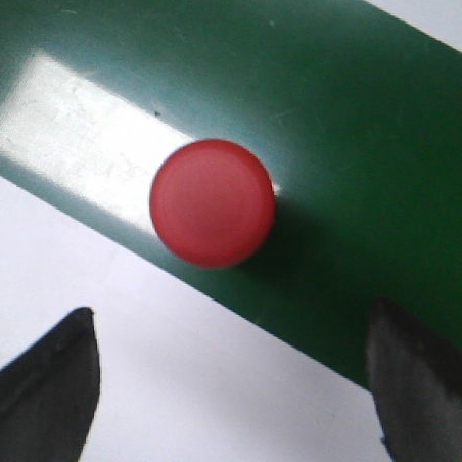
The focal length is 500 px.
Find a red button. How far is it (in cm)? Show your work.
Pixel: (214, 203)
Edge pixels: (184, 259), (240, 146)
Size in the image = √((240 - 184)² + (259 - 146)²) = 126 px
True size ≈ 3.5 cm
Depth = focal length · true size / size in the image = 500 · 3.5 / 126 = 13.9 cm
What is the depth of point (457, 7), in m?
0.27
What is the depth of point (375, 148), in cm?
22.0
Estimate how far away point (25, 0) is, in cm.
23.0
